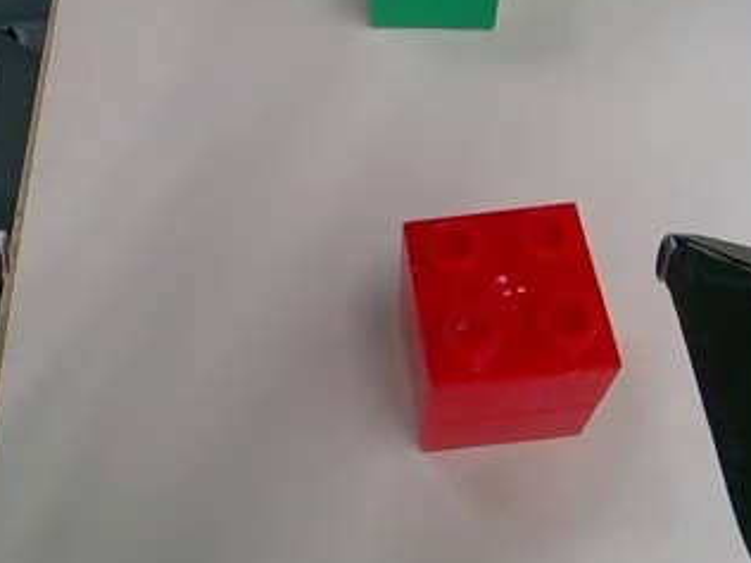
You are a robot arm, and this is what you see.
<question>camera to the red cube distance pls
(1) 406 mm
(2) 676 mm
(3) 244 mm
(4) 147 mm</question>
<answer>4</answer>
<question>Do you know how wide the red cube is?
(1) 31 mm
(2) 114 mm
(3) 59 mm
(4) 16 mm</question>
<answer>1</answer>
